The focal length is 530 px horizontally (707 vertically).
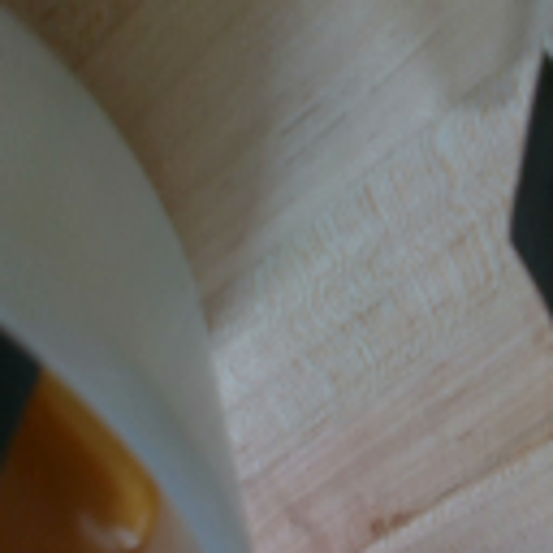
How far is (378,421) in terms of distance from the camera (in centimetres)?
11.0

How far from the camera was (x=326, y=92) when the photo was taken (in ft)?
0.257

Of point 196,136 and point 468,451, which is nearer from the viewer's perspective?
point 196,136

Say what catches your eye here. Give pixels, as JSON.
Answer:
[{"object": "orange food", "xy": [75, 464]}]

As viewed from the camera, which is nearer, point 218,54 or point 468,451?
point 218,54

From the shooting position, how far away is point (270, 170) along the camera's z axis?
84mm

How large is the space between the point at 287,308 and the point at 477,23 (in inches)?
1.79

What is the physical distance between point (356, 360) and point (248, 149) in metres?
0.039

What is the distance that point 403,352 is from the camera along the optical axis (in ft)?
0.335

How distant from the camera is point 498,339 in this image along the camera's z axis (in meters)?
0.102

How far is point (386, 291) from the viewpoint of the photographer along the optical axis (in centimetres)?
9.5

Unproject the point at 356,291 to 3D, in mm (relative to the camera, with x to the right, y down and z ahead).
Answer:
(14, 2, 95)

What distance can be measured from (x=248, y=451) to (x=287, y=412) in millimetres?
12

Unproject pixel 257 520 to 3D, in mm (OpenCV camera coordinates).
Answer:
(-5, 42, 123)

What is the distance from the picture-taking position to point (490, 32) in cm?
7.6

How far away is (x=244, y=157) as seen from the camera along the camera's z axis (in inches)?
3.25

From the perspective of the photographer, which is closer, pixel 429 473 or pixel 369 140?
pixel 369 140
